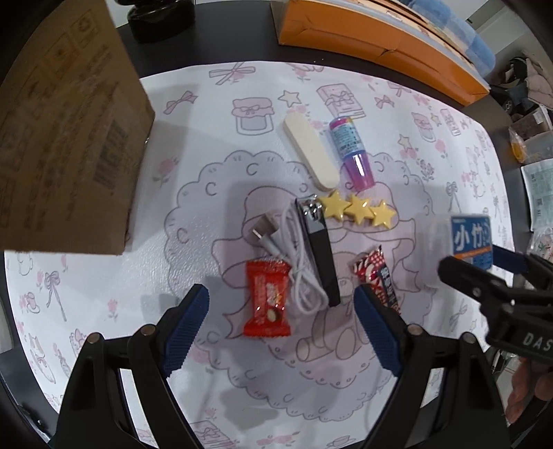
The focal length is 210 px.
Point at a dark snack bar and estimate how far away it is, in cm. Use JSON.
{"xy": [378, 276], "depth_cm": 13.6}
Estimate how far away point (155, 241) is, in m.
0.122
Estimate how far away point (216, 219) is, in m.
0.131
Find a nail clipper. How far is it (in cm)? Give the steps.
Position in the image: (320, 248)
Edges: (309, 254), (331, 248)
Span in the image = √((331 − 309)² + (254 − 248)²) = 23 px
True span ≈ 1.4 cm
Distance from the camera = focal length × true span ÷ span in the image = 210 × 1.4 ÷ 23 = 12.8 cm
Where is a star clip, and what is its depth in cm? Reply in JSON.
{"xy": [358, 210], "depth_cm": 14.1}
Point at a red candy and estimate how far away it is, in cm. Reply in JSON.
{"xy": [267, 298], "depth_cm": 11.9}
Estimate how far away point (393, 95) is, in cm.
17.5
